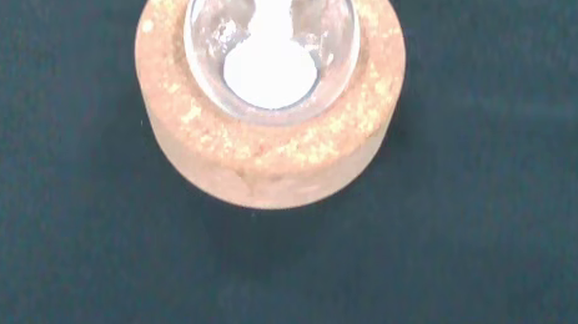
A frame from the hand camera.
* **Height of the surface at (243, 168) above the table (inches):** 1.0
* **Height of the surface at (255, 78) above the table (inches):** 1.2
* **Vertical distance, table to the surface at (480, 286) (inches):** 0.0
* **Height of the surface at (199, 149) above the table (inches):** 1.1
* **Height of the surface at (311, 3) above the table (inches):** 2.0
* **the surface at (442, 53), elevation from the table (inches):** 0.0
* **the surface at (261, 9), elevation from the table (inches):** 1.9
